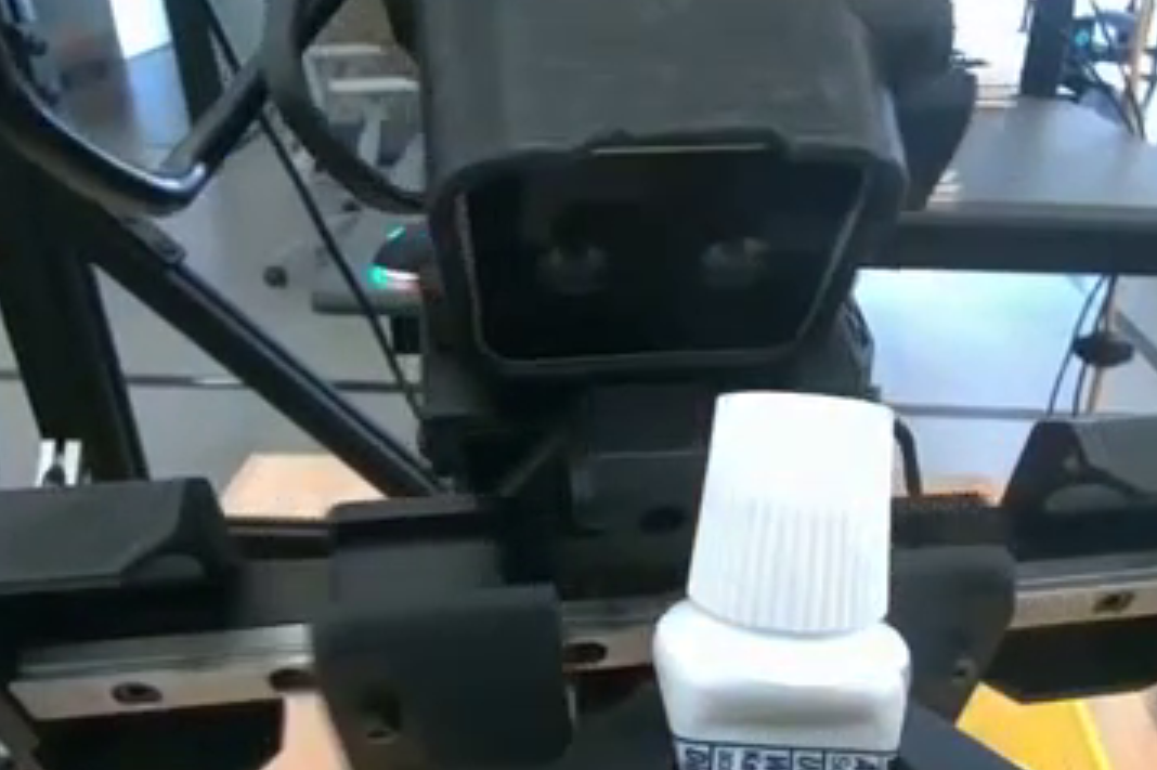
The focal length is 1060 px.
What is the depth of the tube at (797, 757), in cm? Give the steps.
True span ≈ 1.8 cm
Edges: (674, 757), (895, 757)
Span in pixels = 895 - 674 = 221 px
Distance from the camera = focal length * true span / span in pixels = 1060 * 1.8 / 221 = 8.6 cm
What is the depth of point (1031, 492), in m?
0.153
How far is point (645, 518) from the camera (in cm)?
14.1
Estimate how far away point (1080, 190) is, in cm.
84.7
